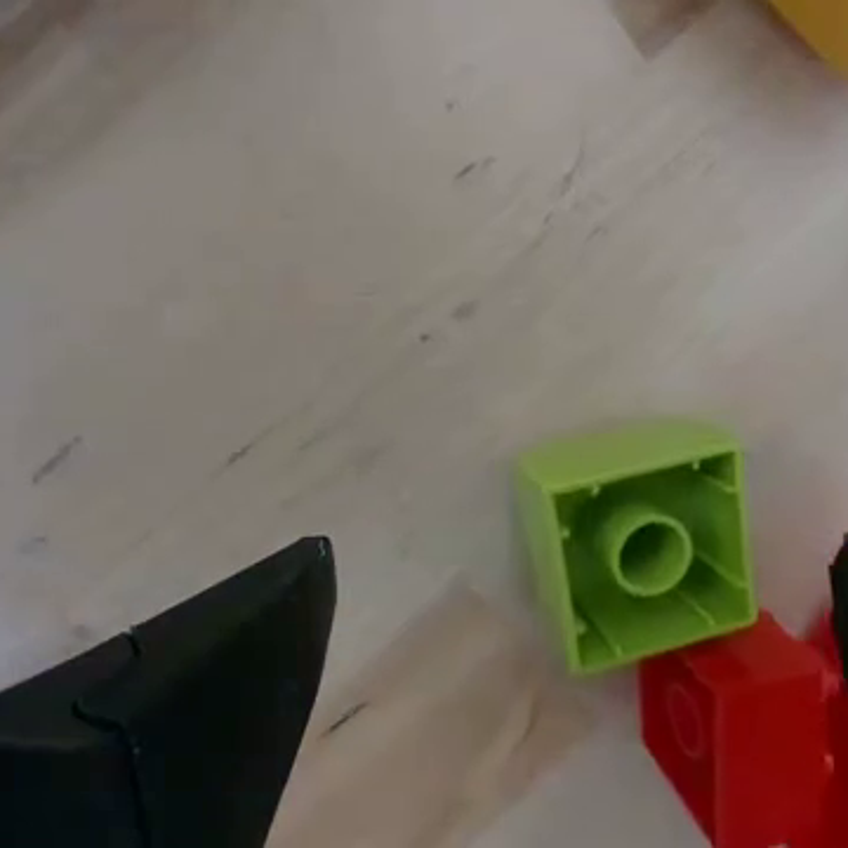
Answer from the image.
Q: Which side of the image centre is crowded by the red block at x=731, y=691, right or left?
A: right
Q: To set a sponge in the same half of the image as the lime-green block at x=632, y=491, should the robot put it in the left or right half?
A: right
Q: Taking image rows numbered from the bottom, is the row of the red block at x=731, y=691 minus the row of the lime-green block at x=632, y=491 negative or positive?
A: negative
